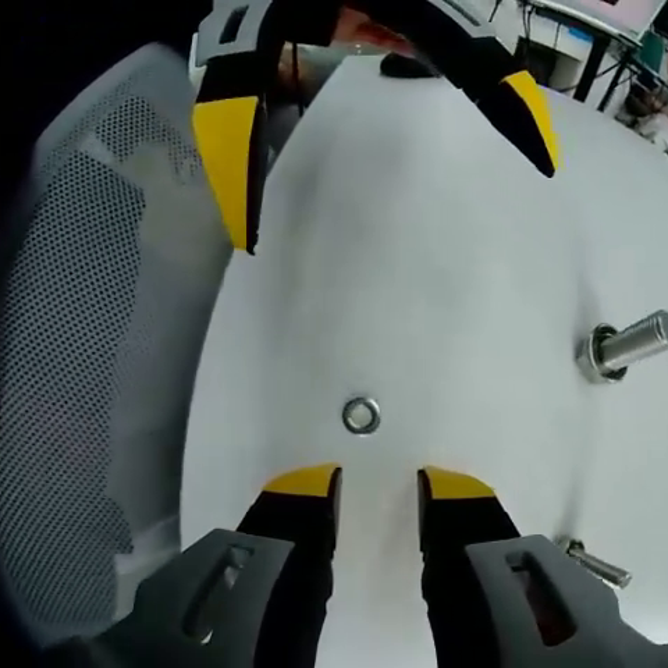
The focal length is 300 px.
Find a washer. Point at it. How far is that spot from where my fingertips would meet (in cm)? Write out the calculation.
Where the fingertips would meet: at (376, 475), depth ≈ 12.5 cm
Washer: at (361, 412), depth ≈ 14.6 cm
Forward = object depth - fingertip depth = 14.6 - 12.5 = 2.1 cm
Right of the fingertips ≈ -0.7 cm
Down from the fingertips ≈ -2.6 cm
Distance = sqrt(forward^2 + right^2 + down^2) = sqrt(2.1^2 + (-0.7)^2 + (-2.6)^2) = 3.4 cm
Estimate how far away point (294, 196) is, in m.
0.19
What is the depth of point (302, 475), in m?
0.09
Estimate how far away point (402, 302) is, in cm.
16.2
